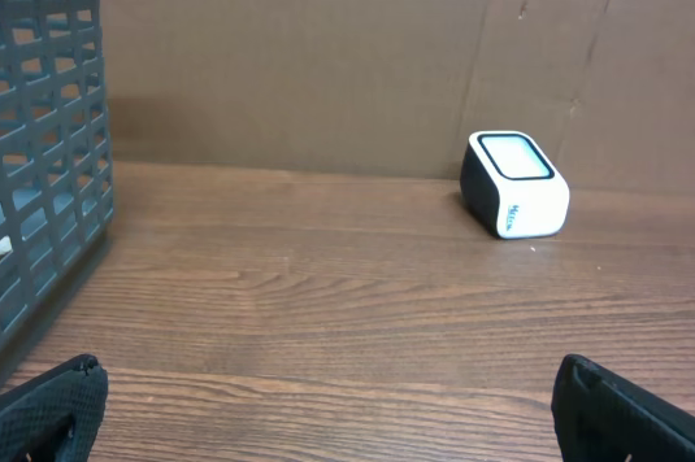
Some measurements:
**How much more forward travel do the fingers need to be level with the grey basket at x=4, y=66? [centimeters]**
About 18.1cm, forward only.

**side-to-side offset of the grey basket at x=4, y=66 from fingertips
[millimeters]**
My estimate is 179mm to the left.

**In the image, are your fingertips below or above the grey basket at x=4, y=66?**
The fingertips appear below the grey basket at x=4, y=66 in the image.

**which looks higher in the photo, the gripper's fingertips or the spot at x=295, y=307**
The spot at x=295, y=307 is higher in the photo.

